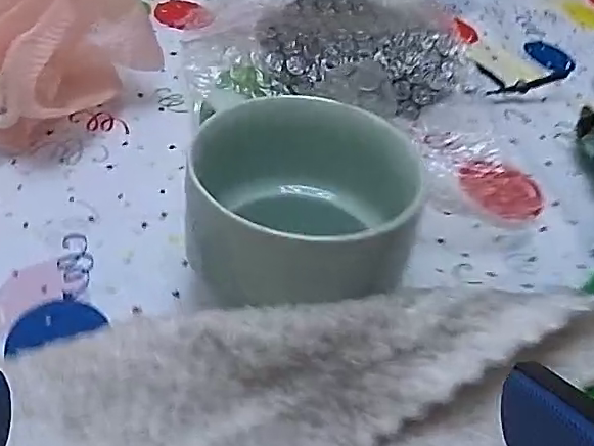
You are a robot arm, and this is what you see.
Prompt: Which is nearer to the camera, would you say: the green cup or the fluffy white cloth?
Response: fluffy white cloth

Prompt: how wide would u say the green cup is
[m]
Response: 0.084

